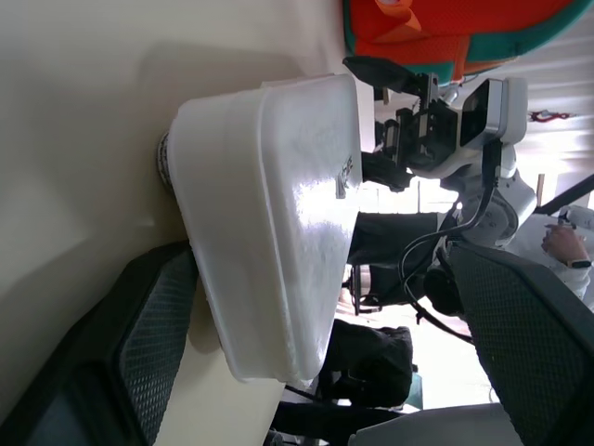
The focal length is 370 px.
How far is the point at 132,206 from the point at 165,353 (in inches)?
1.38

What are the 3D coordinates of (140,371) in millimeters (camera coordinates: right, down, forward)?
(-27, 25, 62)

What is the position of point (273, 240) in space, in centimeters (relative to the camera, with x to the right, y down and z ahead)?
(-0.5, 0.3, 7.5)

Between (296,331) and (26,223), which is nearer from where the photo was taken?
(26,223)

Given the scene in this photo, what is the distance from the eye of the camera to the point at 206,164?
72mm

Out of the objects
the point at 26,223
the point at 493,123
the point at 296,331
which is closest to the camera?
the point at 26,223

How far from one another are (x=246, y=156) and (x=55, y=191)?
0.036 metres

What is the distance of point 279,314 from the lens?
84mm

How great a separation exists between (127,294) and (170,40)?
6.5cm

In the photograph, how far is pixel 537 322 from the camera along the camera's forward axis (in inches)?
2.54

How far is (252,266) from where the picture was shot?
7.9 centimetres

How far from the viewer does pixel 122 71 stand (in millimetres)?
79

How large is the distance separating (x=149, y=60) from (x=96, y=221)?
4.0 centimetres

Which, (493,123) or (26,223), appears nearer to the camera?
(26,223)

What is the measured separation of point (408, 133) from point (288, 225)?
0.902 feet

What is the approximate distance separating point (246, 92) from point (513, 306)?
2.72 inches

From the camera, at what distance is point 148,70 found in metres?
0.085

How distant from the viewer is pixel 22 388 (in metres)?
0.066

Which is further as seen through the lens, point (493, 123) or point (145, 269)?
point (493, 123)

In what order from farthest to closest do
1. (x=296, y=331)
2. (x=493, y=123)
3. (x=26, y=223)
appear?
(x=493, y=123) > (x=296, y=331) > (x=26, y=223)

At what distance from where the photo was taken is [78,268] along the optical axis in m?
0.073

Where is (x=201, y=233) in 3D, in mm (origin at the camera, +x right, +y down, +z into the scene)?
(-20, 2, 78)

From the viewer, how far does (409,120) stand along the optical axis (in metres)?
0.319
